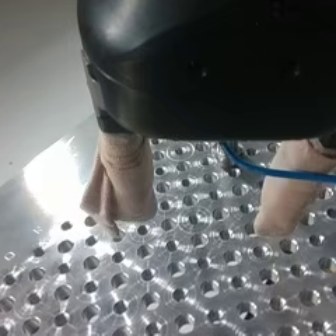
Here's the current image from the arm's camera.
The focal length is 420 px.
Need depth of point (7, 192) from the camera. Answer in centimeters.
About 26.8 centimeters
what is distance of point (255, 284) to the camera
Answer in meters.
About 0.195 meters
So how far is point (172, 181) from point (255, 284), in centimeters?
About 8.2 centimeters
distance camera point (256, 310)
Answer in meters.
About 0.186 meters
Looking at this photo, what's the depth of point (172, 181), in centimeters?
About 25.1 centimeters
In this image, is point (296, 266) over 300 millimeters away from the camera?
No
